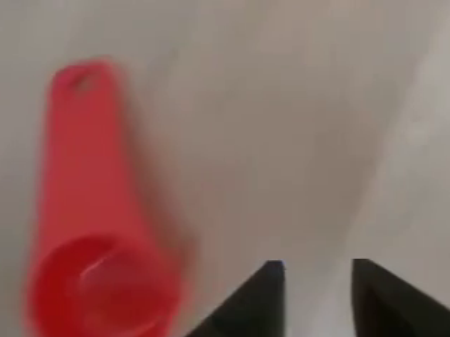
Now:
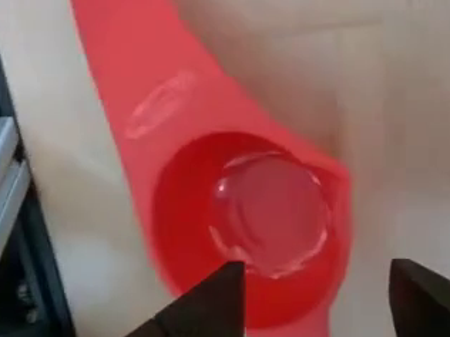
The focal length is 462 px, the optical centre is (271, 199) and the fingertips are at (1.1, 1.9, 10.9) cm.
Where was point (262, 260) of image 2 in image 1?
[100, 328]
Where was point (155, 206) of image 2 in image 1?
[46, 264]
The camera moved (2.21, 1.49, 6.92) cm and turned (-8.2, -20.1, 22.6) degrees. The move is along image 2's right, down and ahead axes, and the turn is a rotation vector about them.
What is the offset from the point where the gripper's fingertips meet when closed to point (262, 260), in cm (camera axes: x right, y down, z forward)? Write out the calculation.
In image 1: (100, 328)
Lens distortion: small
Without the rotation = (100, 328) rotated by (8.2, 20.1, -22.6) degrees = (313, 276)
Disparity in x = 313 - 262 = 51 px
Pixels from centre = 313 - 271 = 42 px
Depth = (focal length * move right - pixels from centre * move ahead) / disparity = (462 * 2.21 - 42 * 6.92) / 51 = (1021.02 - 290.64) / 51 = 730.38 / 51 = 14.3 cm
Right of the camera = (x - centre x) * depth / focal length = (262 - 271) * 14.3 / 462 = -0.3 cm
Down from the camera = (y - centre y) * depth / focal length = (260 - 199) * 14.3 / 462 = 1.9 cm
Offset = (right, down, depth) - fingertips = (-0.3, 1.9, 14.3) - (1.1, 1.9, 10.9) = (-1.4, 0.0, 3.4) cm
Between the fingers? no
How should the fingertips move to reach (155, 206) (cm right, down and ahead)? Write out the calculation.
In image 1: (46, 264)
Lens distortion: small
Without the rotation = (46, 264) rotated by (8.2, 20.1, -22.6) degrees = (247, 239)
Disparity in x = 247 - 155 = 92 px
Pixels from centre = 247 - 271 = -24 px
Depth = (focal length * move right - pixels from centre * move ahead) / disparity = (462 * 2.21 - (-24) * 6.92) / 92 = (1021.02 - (-166.08)) / 92 = 1187.1 / 92 = 12.9 cm
Right of the camera = (x - centre x) * depth / focal length = (155 - 271) * 12.9 / 462 = -3.2 cm
Down from the camera = (y - centre y) * depth / focal length = (206 - 199) * 12.9 / 462 = 0.2 cm
Offset = (right, down, depth) - fingertips = (-3.2, 0.2, 12.9) - (1.1, 1.9, 10.9) = (-4.3, -1.7, 2.0) cm
Between the fingers? no
